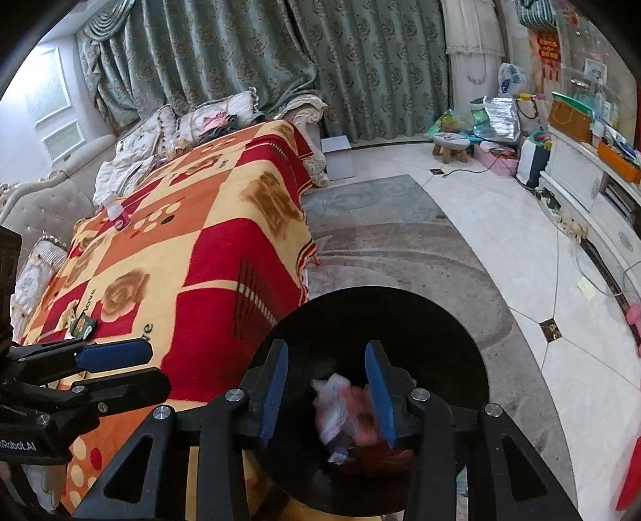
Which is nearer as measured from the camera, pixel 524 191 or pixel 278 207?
pixel 278 207

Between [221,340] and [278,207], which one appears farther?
[278,207]

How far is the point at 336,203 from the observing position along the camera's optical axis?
1.24 m

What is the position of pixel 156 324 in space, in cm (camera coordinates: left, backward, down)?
(18.9, -23.5, 6.9)

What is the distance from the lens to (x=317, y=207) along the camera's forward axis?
1.24 meters

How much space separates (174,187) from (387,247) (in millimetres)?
765

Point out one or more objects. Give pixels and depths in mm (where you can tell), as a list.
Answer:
- pink label [120, 223]: 484 mm
- small green packet [83, 324]
- grey rug [381, 248]: 939 mm

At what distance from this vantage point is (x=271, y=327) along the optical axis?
0.30 metres

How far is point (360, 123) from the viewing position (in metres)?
1.82

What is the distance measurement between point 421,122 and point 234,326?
2.27m

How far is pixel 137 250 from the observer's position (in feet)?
1.25

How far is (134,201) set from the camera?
66.0 centimetres

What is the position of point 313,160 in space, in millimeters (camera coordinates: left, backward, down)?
(39, -1260, -537)

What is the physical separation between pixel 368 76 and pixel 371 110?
0.30 metres

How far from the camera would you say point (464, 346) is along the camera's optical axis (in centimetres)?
17.4

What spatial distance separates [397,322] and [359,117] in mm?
2006

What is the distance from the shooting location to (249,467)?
14.1 centimetres

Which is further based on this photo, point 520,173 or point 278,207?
point 520,173
